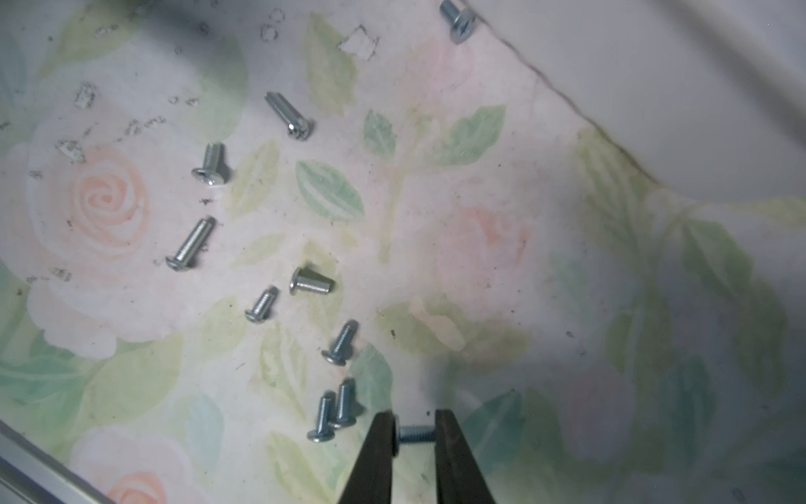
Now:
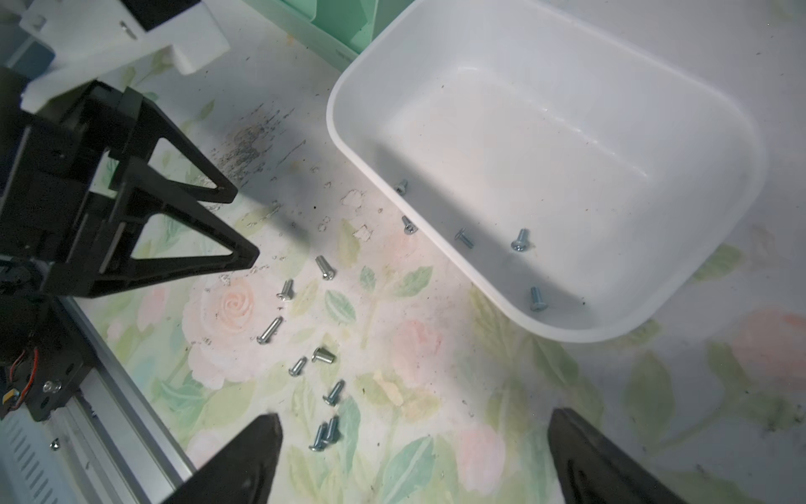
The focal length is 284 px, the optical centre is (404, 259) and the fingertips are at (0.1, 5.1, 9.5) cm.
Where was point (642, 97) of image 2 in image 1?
out of view
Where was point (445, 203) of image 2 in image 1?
out of view
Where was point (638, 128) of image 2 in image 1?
out of view
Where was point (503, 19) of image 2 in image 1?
out of view
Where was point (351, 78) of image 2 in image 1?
out of view
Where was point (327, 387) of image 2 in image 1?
[325, 335]
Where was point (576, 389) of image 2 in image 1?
[747, 298]
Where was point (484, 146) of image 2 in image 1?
out of view
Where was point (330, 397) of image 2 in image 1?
[334, 351]
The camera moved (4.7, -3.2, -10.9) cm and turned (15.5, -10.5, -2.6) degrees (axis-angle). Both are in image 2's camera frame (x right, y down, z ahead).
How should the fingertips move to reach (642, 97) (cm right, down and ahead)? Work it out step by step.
Same point in image 1: out of view, so can't triangulate
Depth: about 18.4 cm
Right of the camera: about 15.5 cm
Down from the camera: about -9.8 cm
Offset = (right, down, depth) - fingertips = (15.5, -9.8, 18.4) - (0.1, 5.1, 9.5) = (15.4, -14.9, 8.9) cm
Between the fingers? no
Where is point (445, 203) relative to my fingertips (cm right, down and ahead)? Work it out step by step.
Same point in image 1: out of view, so can't triangulate
Depth: about 24.5 cm
Right of the camera: about 3.5 cm
Down from the camera: about -4.5 cm
Offset = (right, down, depth) - fingertips = (3.5, -4.5, 24.5) - (0.1, 5.1, 9.5) = (3.4, -9.6, 15.0) cm
Between the fingers? no
